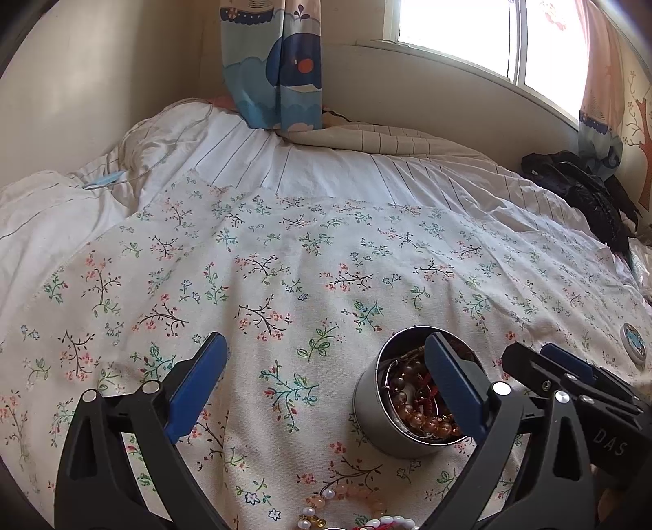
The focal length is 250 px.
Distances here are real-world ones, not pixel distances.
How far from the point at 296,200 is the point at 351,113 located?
0.609 metres

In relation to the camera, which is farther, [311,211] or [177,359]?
[311,211]

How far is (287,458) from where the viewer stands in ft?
0.435

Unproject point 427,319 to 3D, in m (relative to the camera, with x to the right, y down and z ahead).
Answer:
(0.108, 0.056, 0.241)

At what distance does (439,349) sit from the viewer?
0.097m

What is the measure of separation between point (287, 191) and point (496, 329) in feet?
1.446

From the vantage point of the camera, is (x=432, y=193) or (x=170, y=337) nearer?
(x=170, y=337)

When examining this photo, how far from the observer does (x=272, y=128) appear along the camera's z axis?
712 mm

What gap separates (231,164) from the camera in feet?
1.714

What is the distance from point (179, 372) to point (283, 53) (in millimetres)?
880

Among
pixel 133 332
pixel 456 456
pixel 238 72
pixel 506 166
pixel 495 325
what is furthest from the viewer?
pixel 506 166

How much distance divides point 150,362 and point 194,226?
0.265m

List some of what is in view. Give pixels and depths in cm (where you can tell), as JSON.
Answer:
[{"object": "loose bead bracelets", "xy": [351, 508]}, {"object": "flowered white bedspread", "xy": [285, 261], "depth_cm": 29.6}, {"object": "round silver metal tin", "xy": [369, 412], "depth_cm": 14.7}]

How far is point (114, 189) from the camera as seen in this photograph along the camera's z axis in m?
0.353

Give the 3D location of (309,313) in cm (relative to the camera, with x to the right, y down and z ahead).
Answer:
(-1.4, 4.6, 23.8)

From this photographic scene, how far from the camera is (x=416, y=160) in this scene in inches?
26.28

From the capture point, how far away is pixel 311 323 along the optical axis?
9.04 inches

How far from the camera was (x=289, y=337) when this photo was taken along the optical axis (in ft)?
0.705
